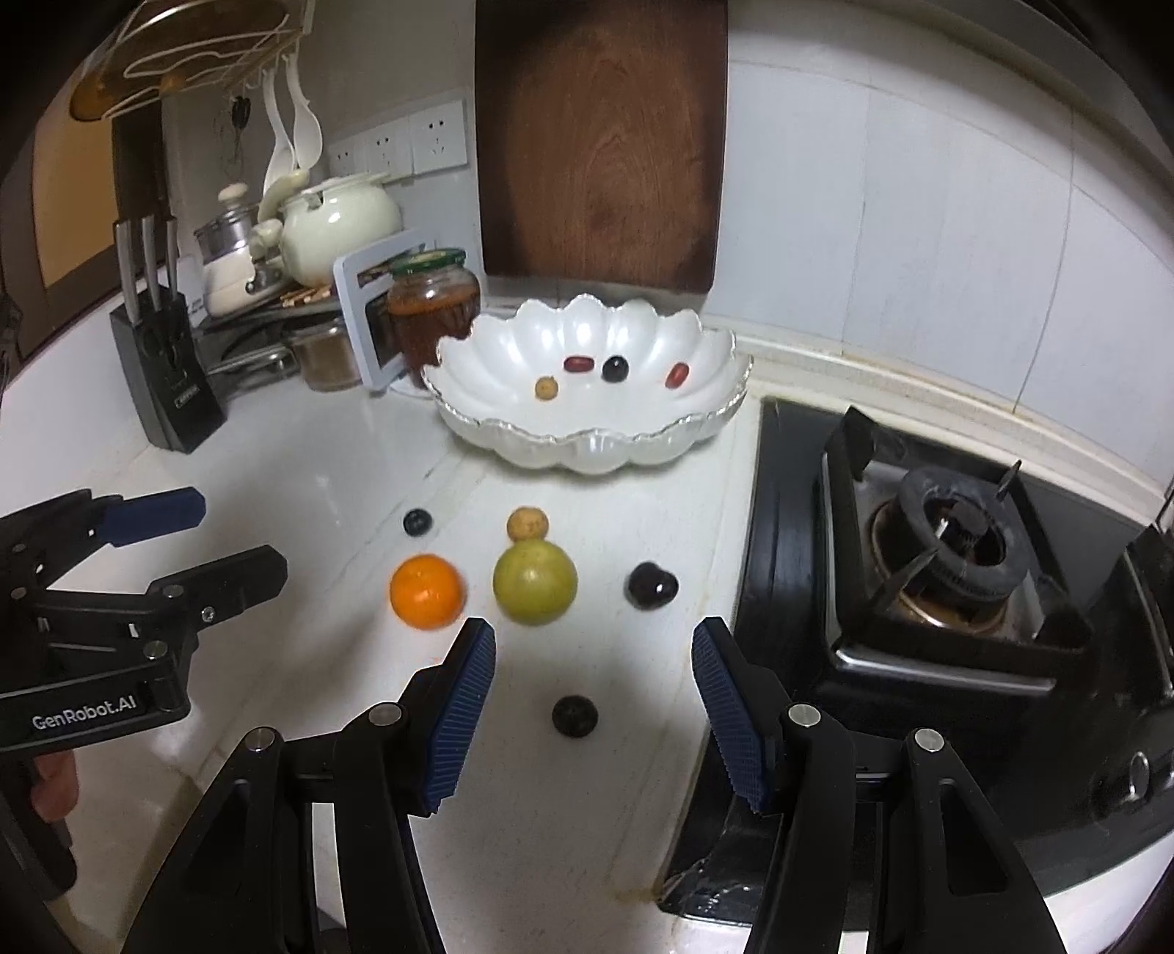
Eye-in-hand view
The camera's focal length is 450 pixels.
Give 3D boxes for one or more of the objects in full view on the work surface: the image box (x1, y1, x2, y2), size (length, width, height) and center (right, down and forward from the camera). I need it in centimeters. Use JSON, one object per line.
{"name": "green round fruit", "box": [493, 539, 577, 625], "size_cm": [4.3, 3.4, 4.2], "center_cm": [-2.7, 6.3, 24.4]}

